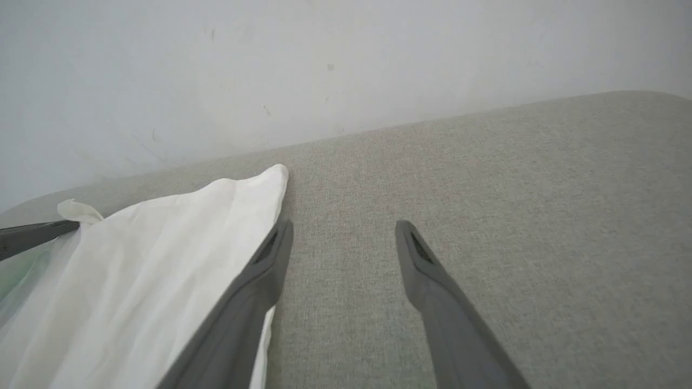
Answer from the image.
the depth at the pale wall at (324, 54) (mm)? Around 393 mm
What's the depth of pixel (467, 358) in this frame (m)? Around 0.058 m
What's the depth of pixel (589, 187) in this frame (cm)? Around 20.5 cm
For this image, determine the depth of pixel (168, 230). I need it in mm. Around 256 mm
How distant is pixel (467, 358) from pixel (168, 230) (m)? Around 0.279 m
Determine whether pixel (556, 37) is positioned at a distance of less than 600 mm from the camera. Yes
